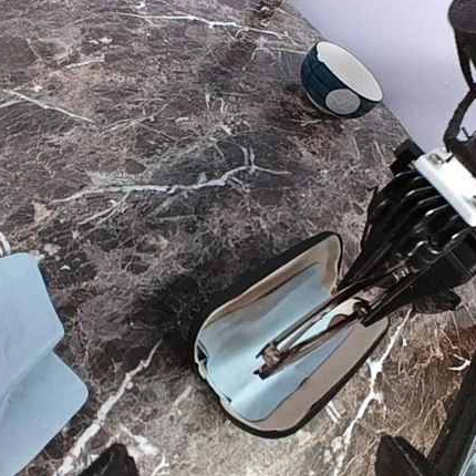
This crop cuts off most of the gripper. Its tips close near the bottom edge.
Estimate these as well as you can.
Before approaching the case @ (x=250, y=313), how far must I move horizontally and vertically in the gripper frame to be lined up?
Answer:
left 0.3 cm, then down 5.0 cm
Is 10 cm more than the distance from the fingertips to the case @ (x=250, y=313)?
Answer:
nope
